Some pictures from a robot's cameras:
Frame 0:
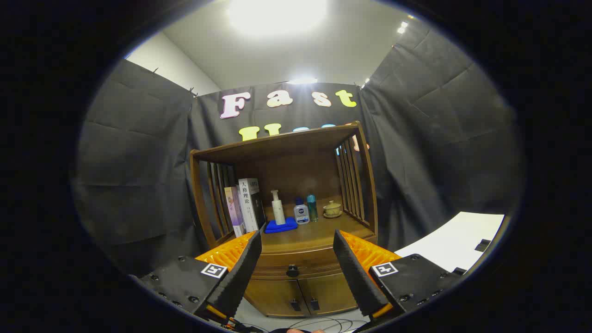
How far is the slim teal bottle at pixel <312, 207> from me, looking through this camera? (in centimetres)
The slim teal bottle at pixel <312, 207> sits about 66.0 cm away.
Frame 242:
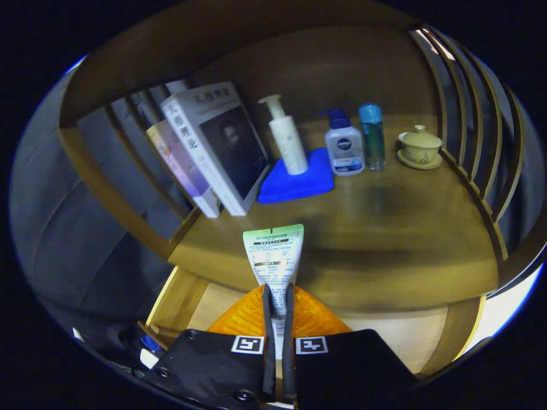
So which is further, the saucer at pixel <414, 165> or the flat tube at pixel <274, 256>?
The saucer is more distant.
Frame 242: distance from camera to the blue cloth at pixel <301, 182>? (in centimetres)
The blue cloth at pixel <301, 182> sits about 32.2 cm away.
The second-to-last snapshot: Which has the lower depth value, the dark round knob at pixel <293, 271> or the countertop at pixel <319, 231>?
The dark round knob is the nearer one.
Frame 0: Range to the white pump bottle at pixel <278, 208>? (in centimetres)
It's about 64.9 cm away.
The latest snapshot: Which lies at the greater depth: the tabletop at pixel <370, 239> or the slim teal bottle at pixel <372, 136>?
The slim teal bottle is further.
